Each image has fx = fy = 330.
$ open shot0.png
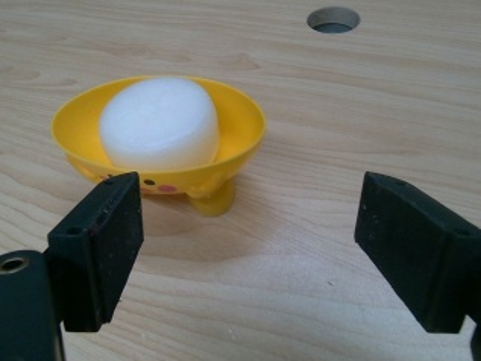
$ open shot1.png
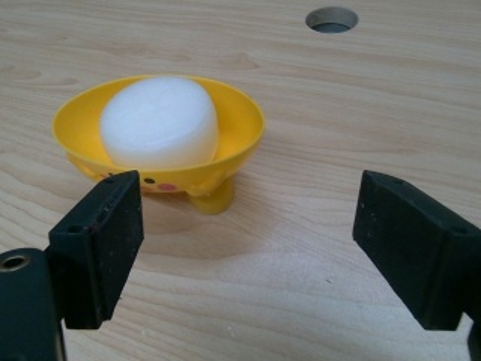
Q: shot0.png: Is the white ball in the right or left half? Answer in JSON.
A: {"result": "left"}
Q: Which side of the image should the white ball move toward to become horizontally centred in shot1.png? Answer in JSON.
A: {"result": "right"}
